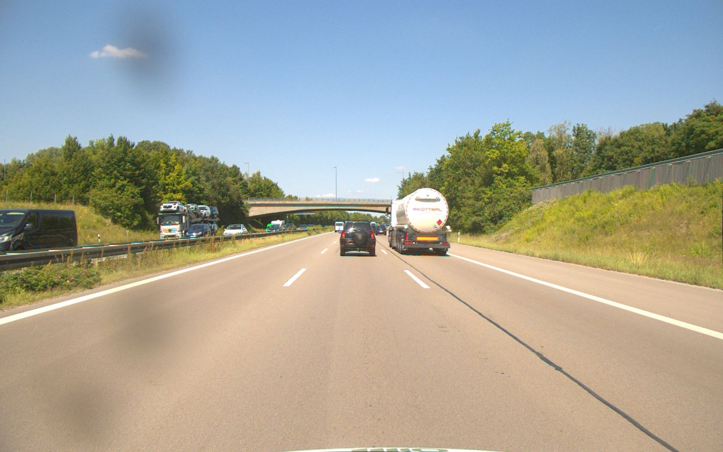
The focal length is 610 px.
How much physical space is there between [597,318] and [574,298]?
2997mm

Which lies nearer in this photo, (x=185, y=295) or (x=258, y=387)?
(x=258, y=387)

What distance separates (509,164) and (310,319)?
60.2 metres

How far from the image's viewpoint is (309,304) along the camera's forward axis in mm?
11626

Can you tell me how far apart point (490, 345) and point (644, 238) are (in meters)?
25.5

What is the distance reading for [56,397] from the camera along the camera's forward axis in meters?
5.30

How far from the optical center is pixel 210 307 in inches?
437

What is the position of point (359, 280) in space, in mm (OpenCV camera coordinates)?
(-217, 1528, 16848)

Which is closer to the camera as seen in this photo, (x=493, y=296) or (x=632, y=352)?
(x=632, y=352)

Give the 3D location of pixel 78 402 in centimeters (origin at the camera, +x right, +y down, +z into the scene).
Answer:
(-244, 146, 515)

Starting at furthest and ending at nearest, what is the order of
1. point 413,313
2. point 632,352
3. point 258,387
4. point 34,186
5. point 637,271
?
point 34,186 → point 637,271 → point 413,313 → point 632,352 → point 258,387

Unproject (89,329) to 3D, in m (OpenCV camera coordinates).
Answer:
(-3.90, 1.44, 8.55)

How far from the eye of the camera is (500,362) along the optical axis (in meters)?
6.93

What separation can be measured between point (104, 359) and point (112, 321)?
298 cm

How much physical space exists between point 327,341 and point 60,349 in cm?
326

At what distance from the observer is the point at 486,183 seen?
2813 inches

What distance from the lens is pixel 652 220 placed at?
32.7 metres

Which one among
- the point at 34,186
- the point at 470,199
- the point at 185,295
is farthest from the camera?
the point at 34,186

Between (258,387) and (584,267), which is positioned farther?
(584,267)

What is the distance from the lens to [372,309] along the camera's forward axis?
11.0 meters

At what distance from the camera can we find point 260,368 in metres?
6.43

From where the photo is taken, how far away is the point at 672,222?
30537 mm

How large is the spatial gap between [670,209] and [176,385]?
106 feet
